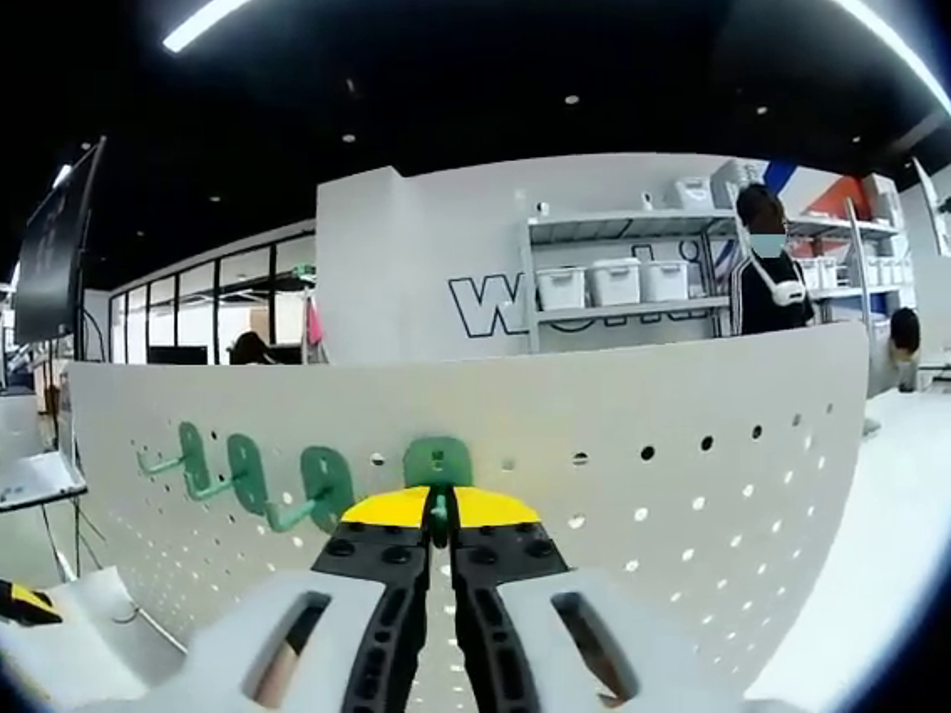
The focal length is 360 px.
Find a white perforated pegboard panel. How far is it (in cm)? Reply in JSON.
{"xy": [683, 481], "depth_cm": 9.9}
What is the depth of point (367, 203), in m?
2.767
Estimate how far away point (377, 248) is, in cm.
271.1
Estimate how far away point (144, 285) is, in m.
4.507
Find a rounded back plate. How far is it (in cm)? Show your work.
Location: (437, 462)
Edges: (402, 461), (471, 459)
Span in the image = √((471 − 402)² + (461 − 459)²) = 69 px
Real span ≈ 2.5 cm
Distance = focal length × real span ÷ span in the image = 360 × 2.5 ÷ 69 = 13.0 cm
